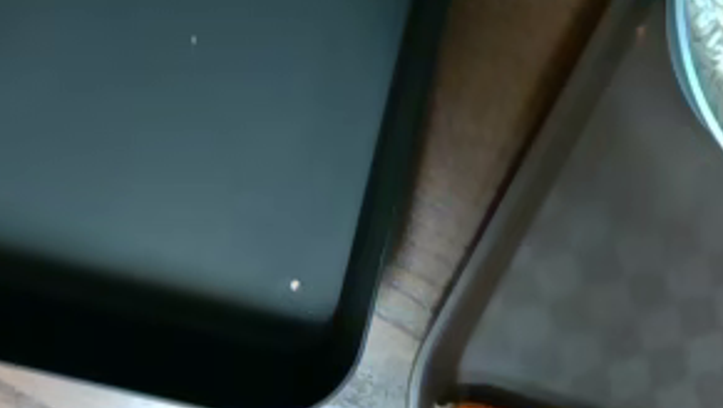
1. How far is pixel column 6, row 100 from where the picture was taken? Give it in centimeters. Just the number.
23.8
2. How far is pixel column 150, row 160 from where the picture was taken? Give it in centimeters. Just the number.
23.7
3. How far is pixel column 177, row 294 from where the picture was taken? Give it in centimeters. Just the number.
24.0
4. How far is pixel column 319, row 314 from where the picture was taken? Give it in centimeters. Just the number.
23.8
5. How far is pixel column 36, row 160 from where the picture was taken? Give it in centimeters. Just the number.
23.9
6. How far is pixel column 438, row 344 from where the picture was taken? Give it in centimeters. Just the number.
23.1
